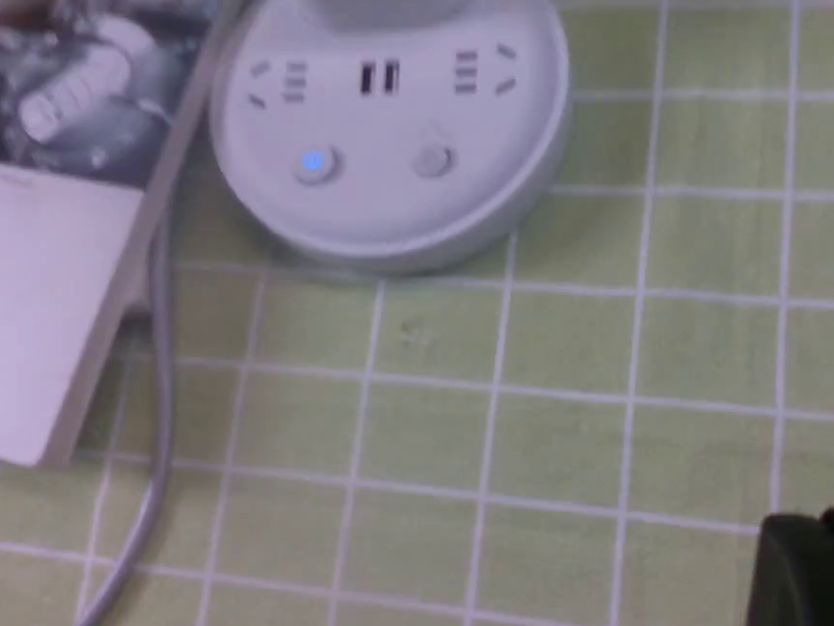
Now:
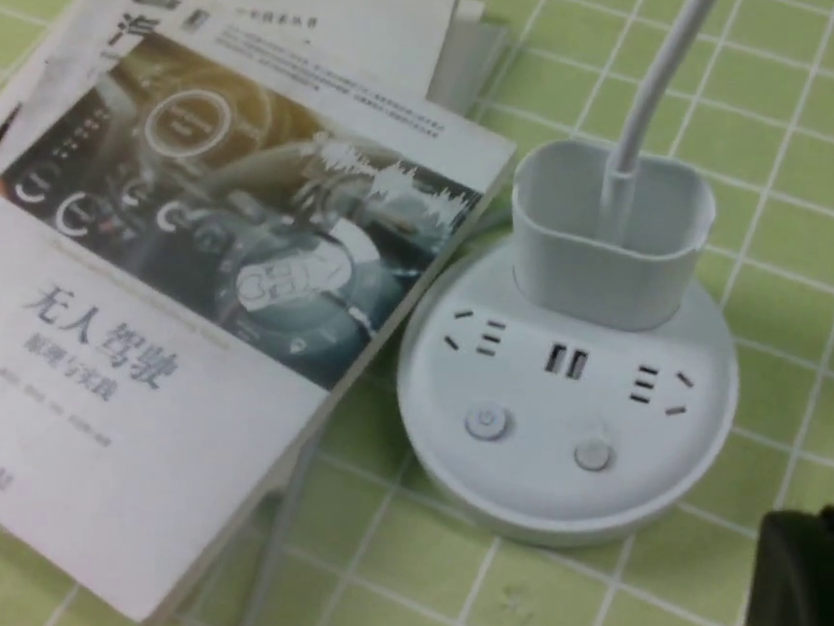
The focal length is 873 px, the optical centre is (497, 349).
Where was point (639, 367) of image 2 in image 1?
[456, 55]
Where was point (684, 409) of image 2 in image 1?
[513, 82]
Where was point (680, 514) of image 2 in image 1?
[552, 197]
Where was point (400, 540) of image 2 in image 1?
[286, 318]
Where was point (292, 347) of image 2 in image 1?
[94, 160]
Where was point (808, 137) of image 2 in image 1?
out of view
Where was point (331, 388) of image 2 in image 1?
[145, 187]
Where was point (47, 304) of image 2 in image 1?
out of view
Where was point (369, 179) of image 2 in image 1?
out of view
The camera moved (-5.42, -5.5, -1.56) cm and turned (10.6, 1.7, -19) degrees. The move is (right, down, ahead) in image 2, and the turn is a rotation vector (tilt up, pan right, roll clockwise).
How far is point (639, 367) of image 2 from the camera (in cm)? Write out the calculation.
Match in image 1: (456, 55)
Lens distortion: small
Corrected for the turn = (456, 55) rotated by (-10.6, -1.7, 19) degrees = (501, 222)
Disparity in y = 222 − 367 = -145 px
Pixels from centre = 222 − 349 = -127 px
Depth = (focal length × move down − pixels from centre × move ahead) ÷ disparity = (873 × (-5.5) − (-127) × (-1.56)) ÷ (-145) = (-4801.5 − 198.12) ÷ (-145) = -4999.62 ÷ (-145) = 34.5 cm
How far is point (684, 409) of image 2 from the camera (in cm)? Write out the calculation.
Match in image 1: (513, 82)
Lens distortion: small
Corrected for the turn = (513, 82) rotated by (-10.6, -1.7, 19) degrees = (544, 263)
Disparity in y = 263 − 409 = -146 px
Pixels from centre = 263 − 349 = -86 px
Depth = (focal length × move down − pixels from centre × move ahead) ÷ disparity = (873 × (-5.5) − (-86) × (-1.56)) ÷ (-146) = (-4801.5 − 134.16) ÷ (-146) = -4935.66 ÷ (-146) = 33.8 cm
